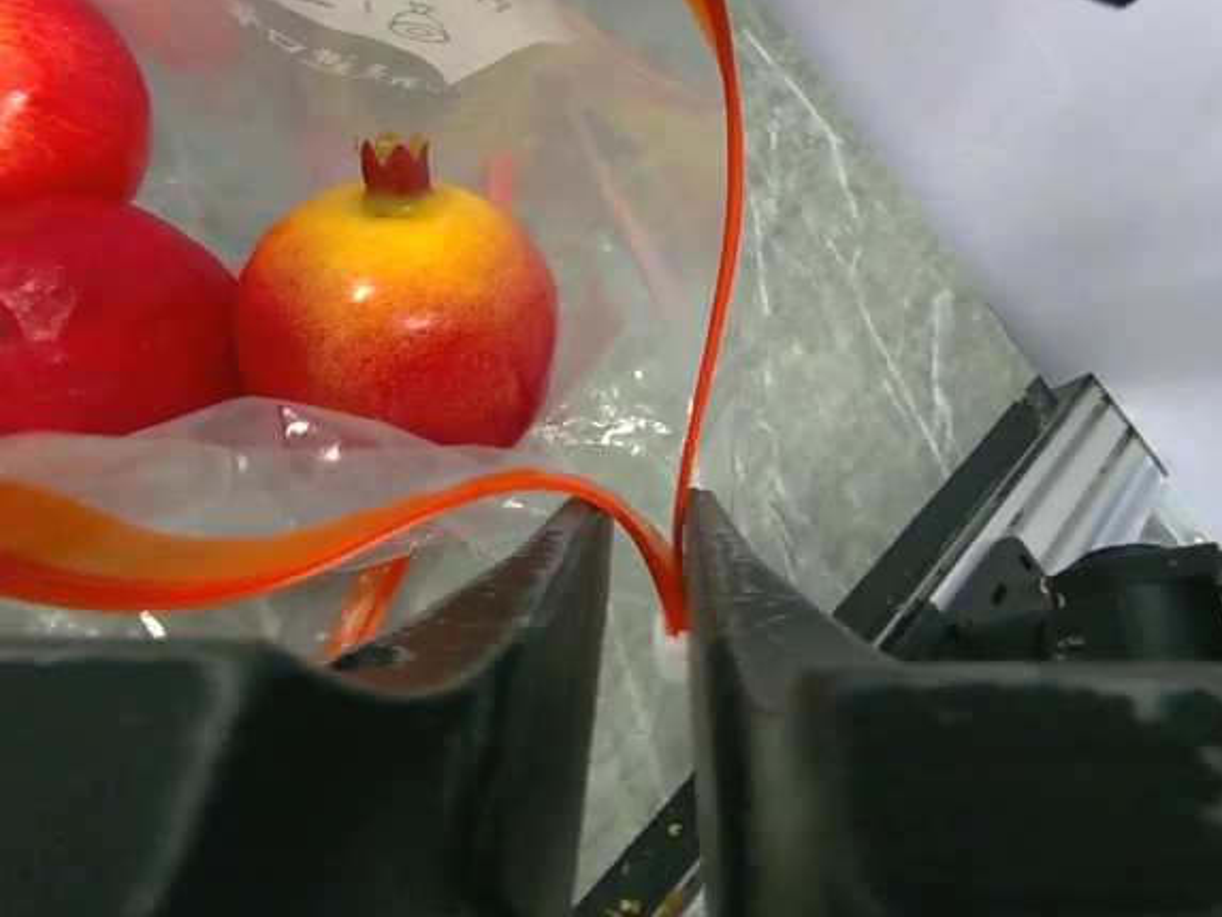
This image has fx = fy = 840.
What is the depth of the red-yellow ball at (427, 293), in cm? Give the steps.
True size ≈ 6.4 cm
Edge pixels: (256, 250), (556, 326)
Size in the image = √((556 − 256)² + (326 − 250)²) = 309 px
Distance from the camera = focal length × true size / size in the image = 840 × 6.4 / 309 = 17.4 cm
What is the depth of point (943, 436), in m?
0.498
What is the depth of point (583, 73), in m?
0.463
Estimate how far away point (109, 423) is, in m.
0.167
